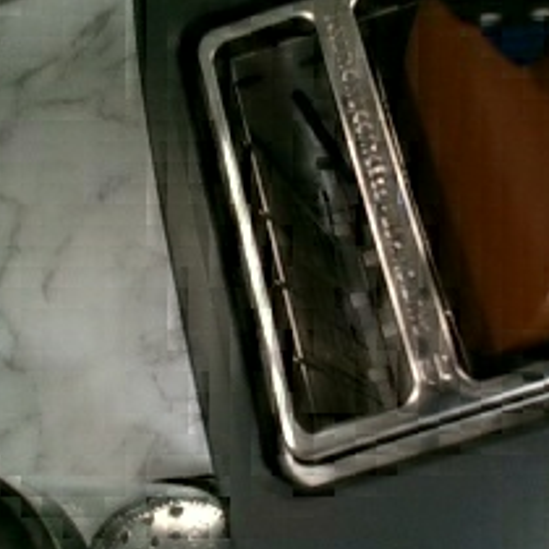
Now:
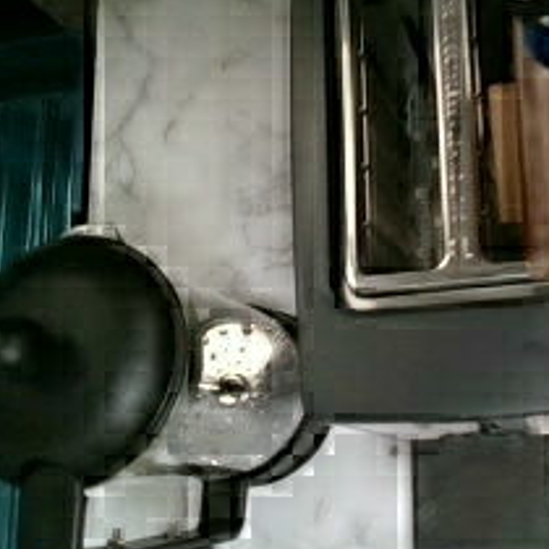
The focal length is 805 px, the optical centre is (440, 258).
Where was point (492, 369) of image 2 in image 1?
[511, 532]
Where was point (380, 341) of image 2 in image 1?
[347, 524]
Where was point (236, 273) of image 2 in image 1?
[155, 437]
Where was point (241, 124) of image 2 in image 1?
[134, 258]
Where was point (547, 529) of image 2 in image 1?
out of view
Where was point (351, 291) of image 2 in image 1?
[295, 459]
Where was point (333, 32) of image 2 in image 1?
[208, 124]
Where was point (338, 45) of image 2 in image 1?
[217, 139]
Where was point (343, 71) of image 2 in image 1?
[230, 170]
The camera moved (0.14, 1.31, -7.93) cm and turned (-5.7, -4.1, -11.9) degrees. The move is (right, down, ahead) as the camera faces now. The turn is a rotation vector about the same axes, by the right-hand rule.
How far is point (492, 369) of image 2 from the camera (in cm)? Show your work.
In image 1: (511, 532)
Lens distortion: small
Corrected for the turn = (511, 532) rotated by (5.7, 4.1, 11.9) degrees = (517, 462)
Disparity in y = 462 - 369 = 93 px
Pixels from centre = 462 - 258 = 204 px
Depth = (focal length * move down - pixels from centre * move ahead) / disparity = (805 * 1.31 - 204 * (-7.93)) / 93 = (1054.55 - (-1617.72)) / 93 = 2672.27 / 93 = 28.7 cm
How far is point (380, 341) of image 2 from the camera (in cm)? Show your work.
In image 1: (347, 524)
Lens distortion: small
Corrected for the turn = (347, 524) rotated by (5.7, 4.1, 11.9) degrees = (363, 419)
Disparity in y = 419 - 341 = 78 px
Pixels from centre = 419 - 258 = 161 px
Depth = (focal length * move down - pixels from centre * move ahead) / disparity = (805 * 1.31 - 161 * (-7.93)) / 78 = (1054.55 - (-1276.73)) / 78 = 2331.28 / 78 = 29.9 cm
